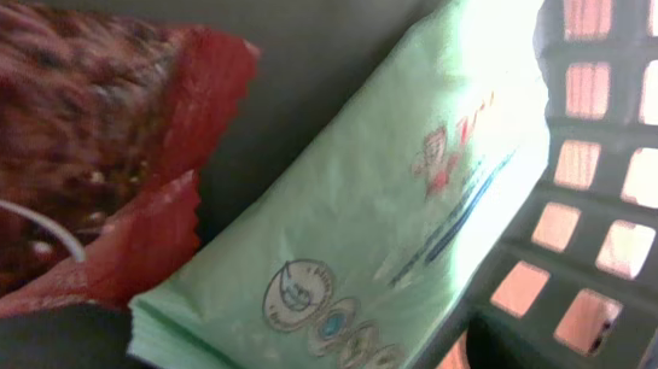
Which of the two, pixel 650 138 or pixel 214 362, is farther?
pixel 650 138

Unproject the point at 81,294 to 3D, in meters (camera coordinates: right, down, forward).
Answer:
(-0.037, 0.016, 0.060)

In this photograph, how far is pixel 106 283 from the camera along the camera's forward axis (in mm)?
62

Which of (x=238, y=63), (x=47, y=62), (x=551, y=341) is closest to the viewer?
(x=47, y=62)

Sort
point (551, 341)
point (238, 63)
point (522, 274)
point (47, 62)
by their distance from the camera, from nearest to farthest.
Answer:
point (47, 62) < point (238, 63) < point (551, 341) < point (522, 274)

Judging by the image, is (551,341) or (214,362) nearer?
(214,362)

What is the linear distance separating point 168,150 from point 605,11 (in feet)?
0.431

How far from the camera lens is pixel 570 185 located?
0.148m

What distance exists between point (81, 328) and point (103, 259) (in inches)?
0.77

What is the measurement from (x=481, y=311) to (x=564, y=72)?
9.0cm

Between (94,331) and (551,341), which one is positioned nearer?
(94,331)

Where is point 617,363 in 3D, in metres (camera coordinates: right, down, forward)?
(0.085, 0.053, 0.110)

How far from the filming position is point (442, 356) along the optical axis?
0.127m

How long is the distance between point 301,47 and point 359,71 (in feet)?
0.058

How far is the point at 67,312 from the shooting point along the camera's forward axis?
0.224 ft

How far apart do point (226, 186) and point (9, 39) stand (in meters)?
0.041

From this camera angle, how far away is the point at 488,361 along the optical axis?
0.075 metres

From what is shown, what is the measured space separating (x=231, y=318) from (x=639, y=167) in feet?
0.470

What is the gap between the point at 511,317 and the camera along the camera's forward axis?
0.131 metres

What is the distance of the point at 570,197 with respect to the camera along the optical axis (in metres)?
0.147

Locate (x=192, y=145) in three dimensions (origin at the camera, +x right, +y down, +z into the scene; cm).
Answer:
(-2.3, -0.6, 6.6)

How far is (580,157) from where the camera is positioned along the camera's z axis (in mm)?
144

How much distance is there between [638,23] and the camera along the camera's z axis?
0.367 ft
